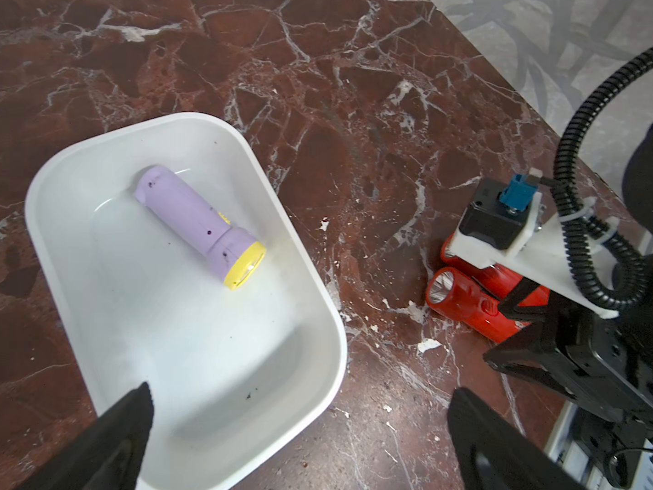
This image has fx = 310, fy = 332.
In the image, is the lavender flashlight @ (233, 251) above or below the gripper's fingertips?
above
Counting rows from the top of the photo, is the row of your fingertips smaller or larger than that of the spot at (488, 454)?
smaller
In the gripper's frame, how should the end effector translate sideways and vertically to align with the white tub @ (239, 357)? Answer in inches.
2.1 inches to the left; 5.0 inches down
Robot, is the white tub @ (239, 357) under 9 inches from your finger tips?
yes
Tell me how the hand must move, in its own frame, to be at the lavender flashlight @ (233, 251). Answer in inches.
2.1 inches to the left; 1.6 inches down; 6.1 inches forward
